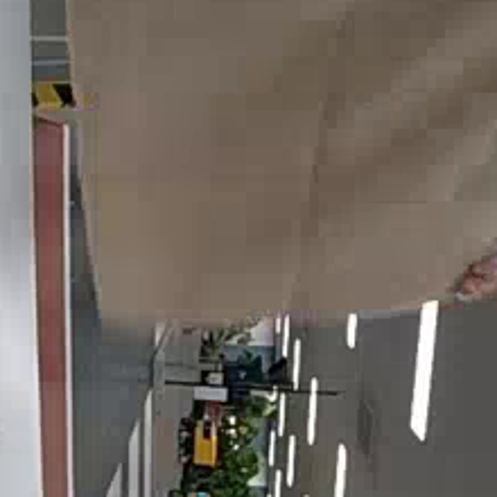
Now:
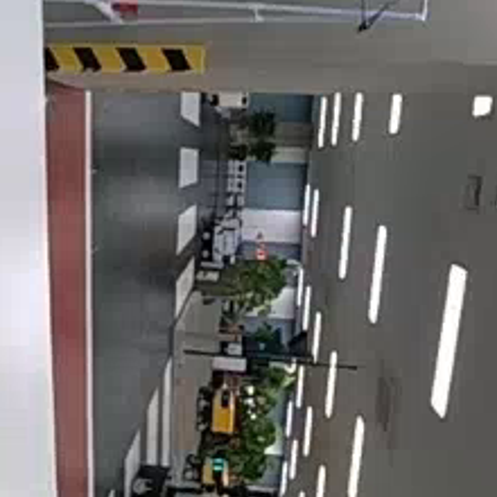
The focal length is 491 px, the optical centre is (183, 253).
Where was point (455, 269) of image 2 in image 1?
[427, 293]
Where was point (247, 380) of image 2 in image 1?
[228, 410]
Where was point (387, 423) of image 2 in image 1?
[369, 447]
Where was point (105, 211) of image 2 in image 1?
[83, 242]
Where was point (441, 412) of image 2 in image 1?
[421, 435]
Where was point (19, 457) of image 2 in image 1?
[8, 480]
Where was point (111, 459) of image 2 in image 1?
[92, 495]
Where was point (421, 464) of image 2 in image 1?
[404, 489]
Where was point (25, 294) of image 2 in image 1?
[15, 320]
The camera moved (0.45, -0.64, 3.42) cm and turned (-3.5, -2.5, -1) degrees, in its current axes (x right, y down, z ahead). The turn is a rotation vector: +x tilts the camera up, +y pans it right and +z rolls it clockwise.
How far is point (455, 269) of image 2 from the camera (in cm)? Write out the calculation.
Same point in image 1: (427, 293)
Lens distortion: small
Corrected for the turn = (427, 293) rotated by (3.5, 2.5, 1) degrees = (453, 268)
Parallax in x = 453 - 455 = -2 px, too small to triangulate
Depth: about 395.6 cm
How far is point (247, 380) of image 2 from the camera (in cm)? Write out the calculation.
Same point in image 1: (228, 410)
Lens distortion: small
Corrected for the turn = (228, 410) rotated by (3.5, 2.5, 1) degrees = (246, 379)
Parallax in x = 246 - 247 = -1 px, too small to triangulate
Depth: about 1032.2 cm
